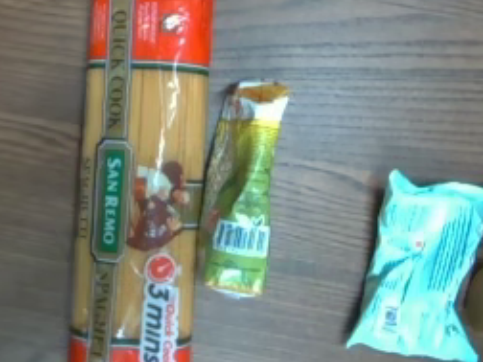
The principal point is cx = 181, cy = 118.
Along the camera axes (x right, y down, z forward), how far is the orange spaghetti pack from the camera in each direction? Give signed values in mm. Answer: -21, -59, 410
